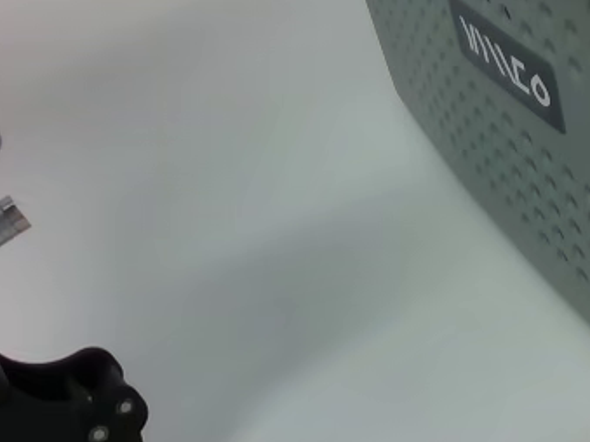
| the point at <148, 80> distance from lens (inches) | 21 |
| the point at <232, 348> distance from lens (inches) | 15 |
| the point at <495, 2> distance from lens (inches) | 11 |
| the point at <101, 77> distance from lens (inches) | 22 |
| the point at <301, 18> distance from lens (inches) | 21 |
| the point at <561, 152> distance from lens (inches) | 11 |
